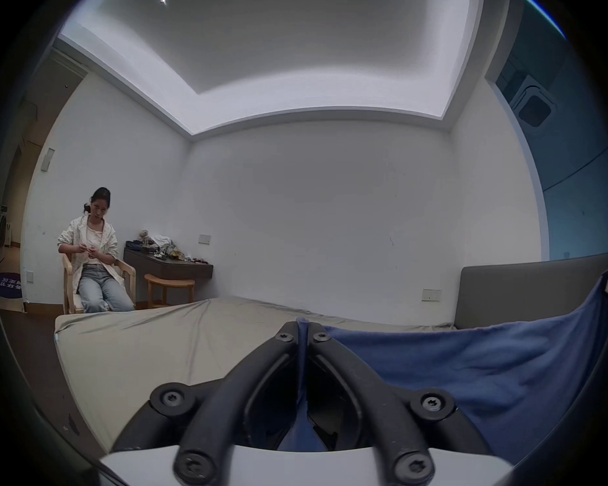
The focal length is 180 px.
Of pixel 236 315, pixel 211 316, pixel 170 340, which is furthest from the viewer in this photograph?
pixel 236 315

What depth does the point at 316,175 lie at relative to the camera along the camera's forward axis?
1594 mm

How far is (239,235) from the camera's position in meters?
1.705

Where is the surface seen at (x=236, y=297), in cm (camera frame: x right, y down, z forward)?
(-62.0, 50.2, 159.4)

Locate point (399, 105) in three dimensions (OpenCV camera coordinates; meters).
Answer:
(0.940, -1.360, 1.342)

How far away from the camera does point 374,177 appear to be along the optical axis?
146.3 centimetres

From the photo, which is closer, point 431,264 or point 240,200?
point 431,264

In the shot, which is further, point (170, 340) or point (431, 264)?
point (431, 264)

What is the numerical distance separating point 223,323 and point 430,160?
6.855ft

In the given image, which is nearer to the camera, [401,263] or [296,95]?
[401,263]

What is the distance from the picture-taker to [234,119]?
1811 mm

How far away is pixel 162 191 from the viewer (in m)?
1.865

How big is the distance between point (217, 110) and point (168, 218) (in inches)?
60.94

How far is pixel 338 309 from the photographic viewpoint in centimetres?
140.0

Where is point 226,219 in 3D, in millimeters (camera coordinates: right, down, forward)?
(-783, -234, 1767)

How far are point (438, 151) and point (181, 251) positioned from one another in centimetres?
298.1

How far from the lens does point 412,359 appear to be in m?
0.131

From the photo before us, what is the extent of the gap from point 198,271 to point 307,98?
2.098 m

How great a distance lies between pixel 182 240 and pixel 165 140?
4.498ft

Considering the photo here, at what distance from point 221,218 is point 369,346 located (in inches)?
75.23

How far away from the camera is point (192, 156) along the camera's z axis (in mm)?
2093

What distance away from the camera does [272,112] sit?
1.667 metres

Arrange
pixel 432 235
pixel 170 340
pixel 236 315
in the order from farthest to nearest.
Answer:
pixel 432 235 → pixel 236 315 → pixel 170 340
